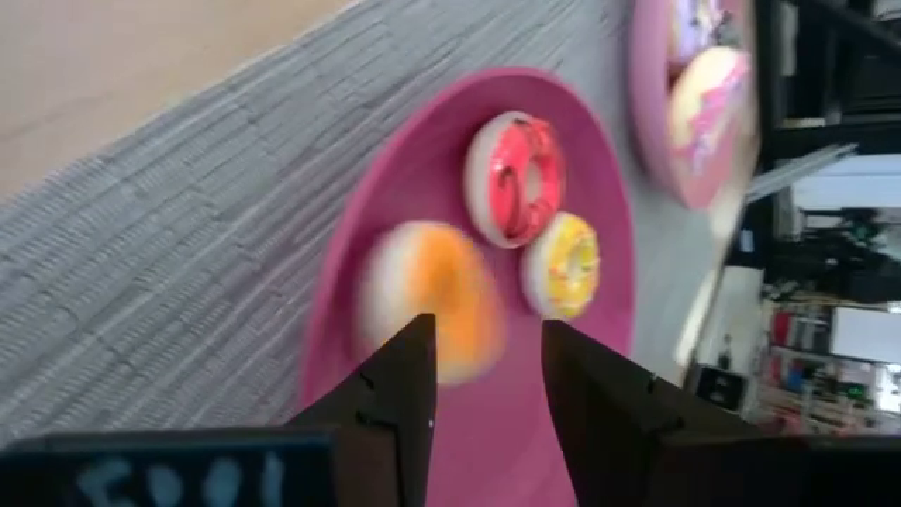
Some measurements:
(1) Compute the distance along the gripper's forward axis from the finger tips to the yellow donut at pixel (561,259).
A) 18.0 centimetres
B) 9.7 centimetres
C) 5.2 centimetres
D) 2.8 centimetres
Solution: B
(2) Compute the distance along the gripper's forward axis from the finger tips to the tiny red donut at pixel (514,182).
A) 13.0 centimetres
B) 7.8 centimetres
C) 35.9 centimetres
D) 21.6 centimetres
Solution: B
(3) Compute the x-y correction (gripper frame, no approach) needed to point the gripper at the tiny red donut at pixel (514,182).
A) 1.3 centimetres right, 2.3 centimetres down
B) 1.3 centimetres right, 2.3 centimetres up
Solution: B
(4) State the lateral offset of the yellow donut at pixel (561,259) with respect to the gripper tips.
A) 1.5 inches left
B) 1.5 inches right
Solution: B
